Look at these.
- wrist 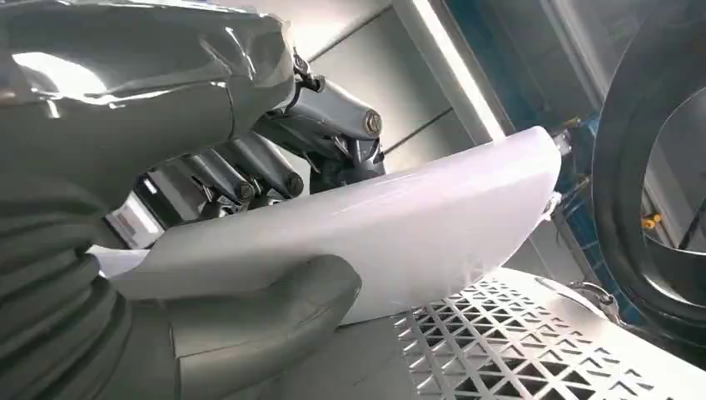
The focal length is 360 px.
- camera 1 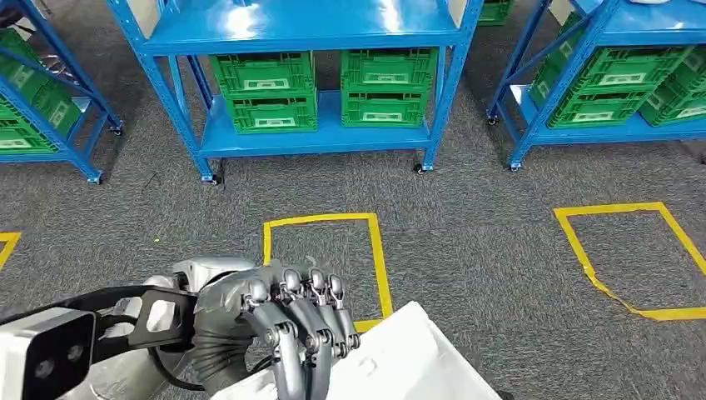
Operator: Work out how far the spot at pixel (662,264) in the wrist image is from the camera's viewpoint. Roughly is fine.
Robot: Somewhere near 7in.
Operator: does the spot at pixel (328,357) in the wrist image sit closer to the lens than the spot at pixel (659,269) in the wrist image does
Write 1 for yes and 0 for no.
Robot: 1
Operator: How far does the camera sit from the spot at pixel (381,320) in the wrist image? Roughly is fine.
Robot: Looks like 6in.
